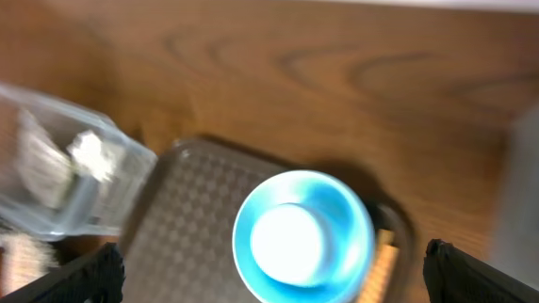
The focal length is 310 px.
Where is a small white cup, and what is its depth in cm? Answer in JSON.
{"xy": [291, 240], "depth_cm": 22.3}
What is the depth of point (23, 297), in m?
0.06
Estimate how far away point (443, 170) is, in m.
0.29
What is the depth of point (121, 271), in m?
0.10
